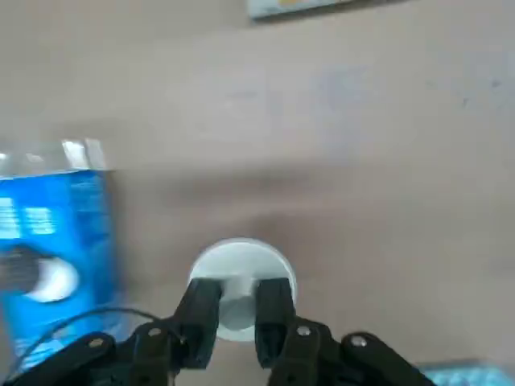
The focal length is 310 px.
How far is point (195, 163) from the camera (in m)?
0.299
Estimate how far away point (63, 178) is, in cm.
22.4
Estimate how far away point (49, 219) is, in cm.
22.1
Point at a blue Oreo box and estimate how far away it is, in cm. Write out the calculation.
Position in the image: (58, 267)
Endpoints: (45, 174), (63, 320)
Apparent span = √((63 - 45)² + (320 - 174)²) = 147 px
Physical span ≈ 11.1 cm
Depth = focal length · physical span / apparent span = 310 · 11.1 / 147 = 23.4 cm
